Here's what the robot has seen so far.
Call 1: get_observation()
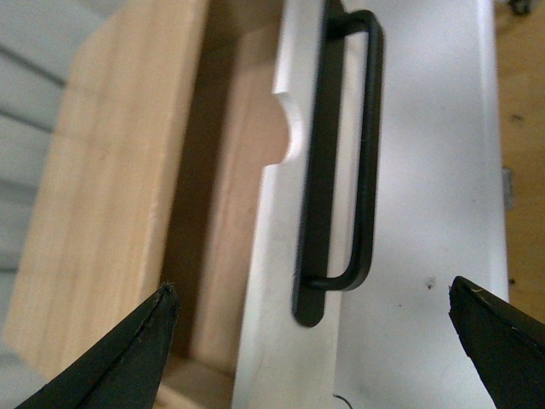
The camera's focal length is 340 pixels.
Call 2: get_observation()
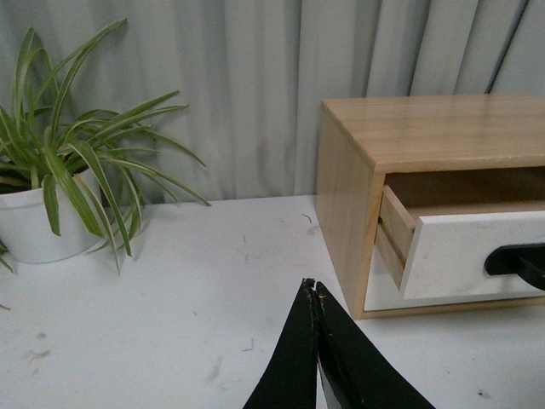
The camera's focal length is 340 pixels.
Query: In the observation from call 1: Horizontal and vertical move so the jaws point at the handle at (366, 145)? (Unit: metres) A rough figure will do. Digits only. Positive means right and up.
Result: [+0.04, +0.01]
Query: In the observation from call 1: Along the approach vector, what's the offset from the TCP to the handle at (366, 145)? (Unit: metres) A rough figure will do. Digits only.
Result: 0.09
